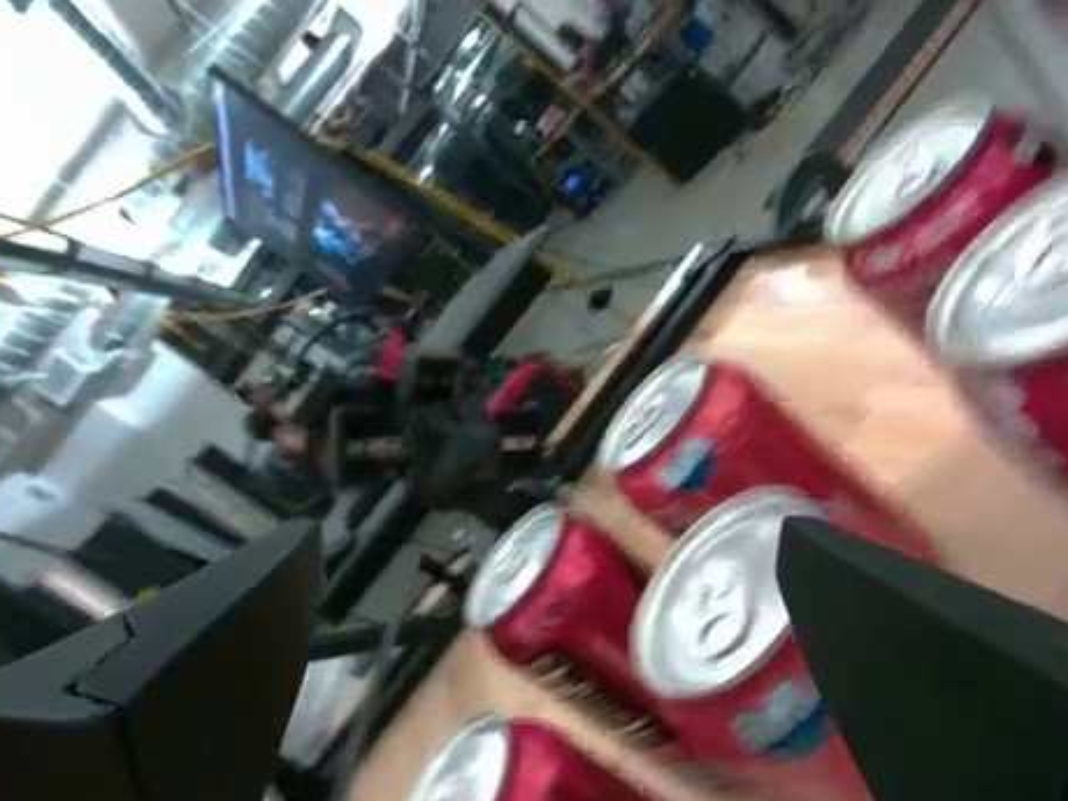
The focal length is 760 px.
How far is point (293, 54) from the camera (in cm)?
483.2
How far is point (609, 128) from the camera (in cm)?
506.1
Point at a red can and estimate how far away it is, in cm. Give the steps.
Pixel: (553, 593)
Edges: (548, 689), (633, 570)
Apparent size = sqrt((633 - 548)**2 + (689 - 570)**2) = 146 px
Real size ~ 5.3 cm
Distance from the camera = focal length * real size / apparent size = 760 * 5.3 / 146 = 27.6 cm
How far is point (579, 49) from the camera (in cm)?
502.9
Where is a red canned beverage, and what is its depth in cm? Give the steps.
Pixel: (718, 655)
Edges: (752, 780), (767, 488)
Apparent size = sqrt((767 - 752)**2 + (780 - 488)**2) = 292 px
Real size ~ 6.6 cm
Distance from the camera = focal length * real size / apparent size = 760 * 6.6 / 292 = 17.2 cm
